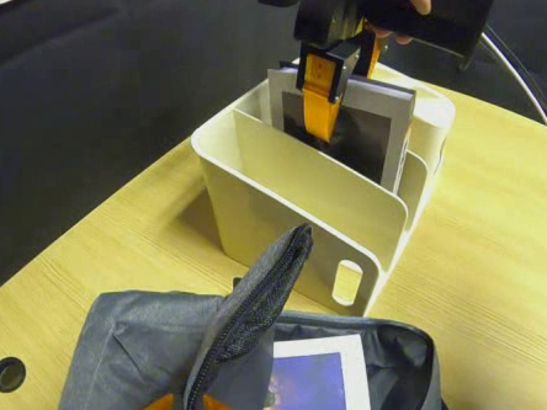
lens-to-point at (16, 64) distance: 33.5cm
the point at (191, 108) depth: 68.3cm
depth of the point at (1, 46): 30.5cm
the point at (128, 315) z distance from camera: 41.3cm
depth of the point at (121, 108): 52.6cm
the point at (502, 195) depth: 62.4cm
